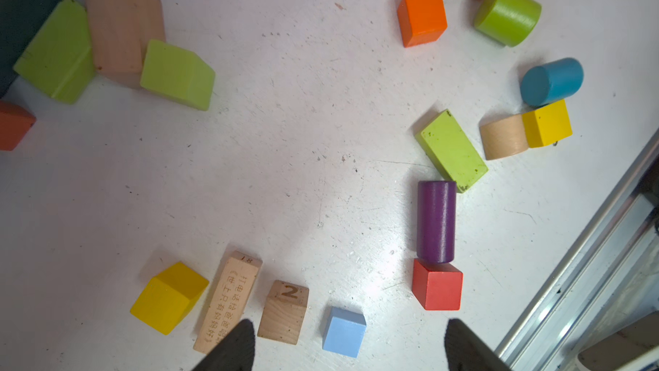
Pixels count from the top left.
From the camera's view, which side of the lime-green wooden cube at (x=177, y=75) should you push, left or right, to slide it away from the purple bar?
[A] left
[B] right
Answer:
[B]
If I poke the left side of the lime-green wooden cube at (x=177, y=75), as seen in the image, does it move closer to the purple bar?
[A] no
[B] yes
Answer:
[B]
